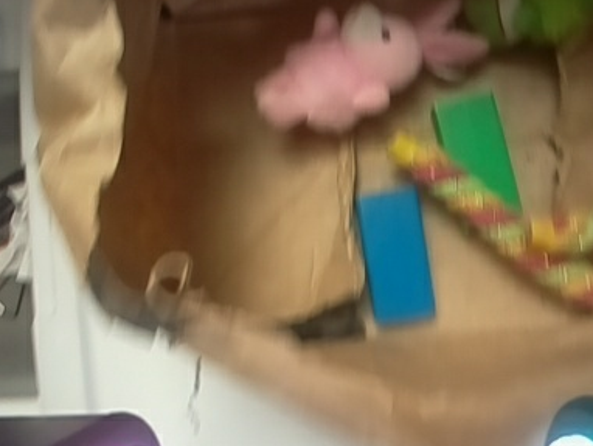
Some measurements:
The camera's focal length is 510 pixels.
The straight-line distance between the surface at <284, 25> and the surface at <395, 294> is 14.9 centimetres.
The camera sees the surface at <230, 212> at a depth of 27.1 centimetres.
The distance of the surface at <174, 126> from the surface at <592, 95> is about 21.5 centimetres.
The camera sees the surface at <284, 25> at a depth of 27.3 centimetres.
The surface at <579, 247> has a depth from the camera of 22.1 centimetres.
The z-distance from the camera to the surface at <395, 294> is 24.6 centimetres.
